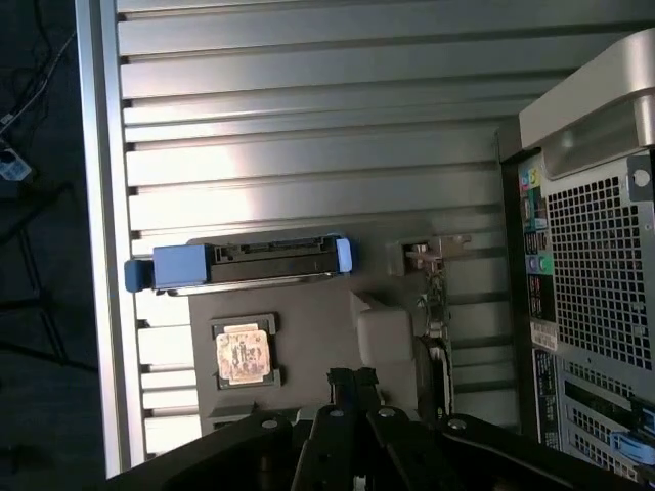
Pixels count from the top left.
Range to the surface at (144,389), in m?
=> 0.356 m
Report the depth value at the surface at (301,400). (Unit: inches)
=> 13.6 in
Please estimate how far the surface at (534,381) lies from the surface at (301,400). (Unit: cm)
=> 20.0 cm
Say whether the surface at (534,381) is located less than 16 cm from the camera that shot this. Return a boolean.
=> False
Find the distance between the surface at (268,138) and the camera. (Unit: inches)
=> 14.3 in
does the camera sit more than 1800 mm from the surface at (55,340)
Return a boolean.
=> False
